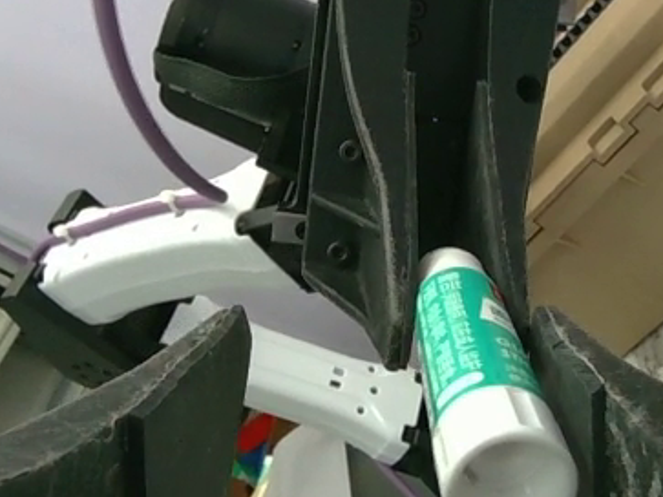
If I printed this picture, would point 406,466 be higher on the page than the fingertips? no
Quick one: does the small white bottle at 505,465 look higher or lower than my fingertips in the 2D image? lower
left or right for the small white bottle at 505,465 right
